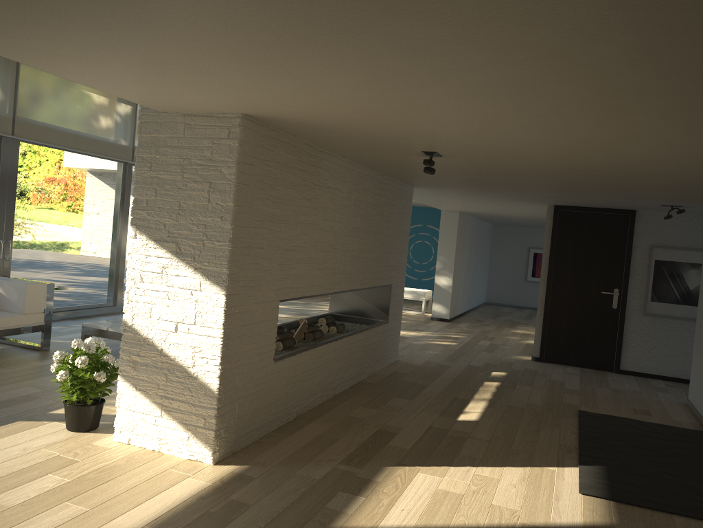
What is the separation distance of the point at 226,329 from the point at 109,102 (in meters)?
5.59

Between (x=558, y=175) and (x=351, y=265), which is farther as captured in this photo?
(x=351, y=265)

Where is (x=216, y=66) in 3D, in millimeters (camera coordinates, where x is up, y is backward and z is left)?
(745, -2393, 530)

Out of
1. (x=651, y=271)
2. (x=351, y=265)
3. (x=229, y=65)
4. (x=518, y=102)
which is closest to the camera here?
(x=229, y=65)

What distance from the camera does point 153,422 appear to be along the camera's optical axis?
11.6 ft

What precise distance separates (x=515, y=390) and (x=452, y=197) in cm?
280

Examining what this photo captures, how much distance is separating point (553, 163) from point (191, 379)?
2.72 metres

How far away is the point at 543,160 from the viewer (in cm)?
404

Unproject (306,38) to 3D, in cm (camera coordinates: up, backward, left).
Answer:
(70, -196, 14)

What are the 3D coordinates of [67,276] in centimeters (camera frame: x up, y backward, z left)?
(-25, -754, 352)

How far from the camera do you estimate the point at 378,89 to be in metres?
2.53

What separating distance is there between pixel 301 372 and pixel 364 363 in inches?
56.3

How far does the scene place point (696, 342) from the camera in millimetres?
5842

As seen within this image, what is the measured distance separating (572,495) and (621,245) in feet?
15.0

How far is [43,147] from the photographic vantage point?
7033 mm

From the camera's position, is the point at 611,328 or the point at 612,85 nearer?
the point at 612,85

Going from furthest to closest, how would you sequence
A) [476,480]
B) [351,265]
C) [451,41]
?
[351,265] > [476,480] > [451,41]

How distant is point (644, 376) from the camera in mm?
7147

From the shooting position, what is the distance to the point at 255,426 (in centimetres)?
381

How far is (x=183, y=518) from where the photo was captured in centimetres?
275

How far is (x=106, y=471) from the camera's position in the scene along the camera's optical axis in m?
3.18

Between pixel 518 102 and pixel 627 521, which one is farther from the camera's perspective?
pixel 627 521

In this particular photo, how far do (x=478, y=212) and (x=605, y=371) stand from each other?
396 cm
